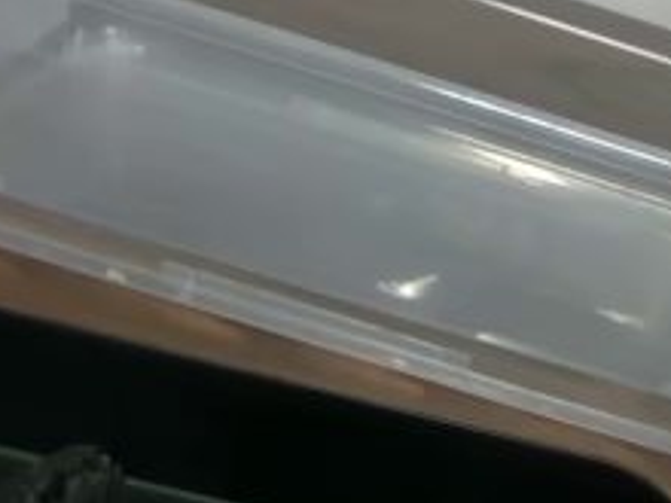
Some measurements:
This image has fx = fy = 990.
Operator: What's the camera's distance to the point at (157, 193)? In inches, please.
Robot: 13.5
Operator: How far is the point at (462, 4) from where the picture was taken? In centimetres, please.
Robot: 38.9
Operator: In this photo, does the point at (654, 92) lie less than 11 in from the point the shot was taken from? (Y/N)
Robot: N
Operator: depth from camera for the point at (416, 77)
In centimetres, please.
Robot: 27.5
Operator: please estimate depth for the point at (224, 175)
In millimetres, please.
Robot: 329
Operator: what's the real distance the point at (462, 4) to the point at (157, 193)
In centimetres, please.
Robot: 13.9
